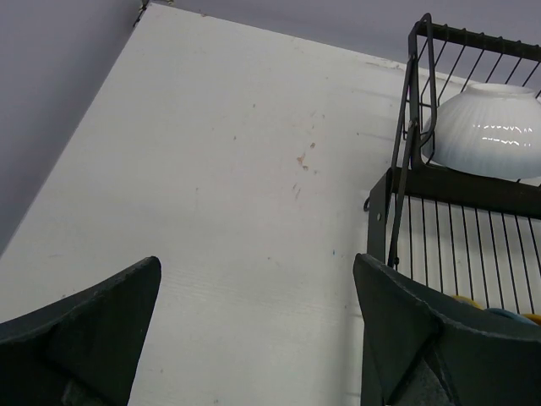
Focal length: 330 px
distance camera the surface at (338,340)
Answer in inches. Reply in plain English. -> Depth: 13.9 inches.
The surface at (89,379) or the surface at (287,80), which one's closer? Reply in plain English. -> Pretty sure it's the surface at (89,379).
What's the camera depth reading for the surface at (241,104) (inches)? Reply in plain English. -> Maybe 18.5 inches.
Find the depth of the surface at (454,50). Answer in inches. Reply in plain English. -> Depth: 18.5 inches.
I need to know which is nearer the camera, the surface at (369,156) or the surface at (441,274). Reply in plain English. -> the surface at (441,274)
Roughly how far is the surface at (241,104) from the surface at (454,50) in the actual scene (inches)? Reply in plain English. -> Estimated: 12.5 inches.
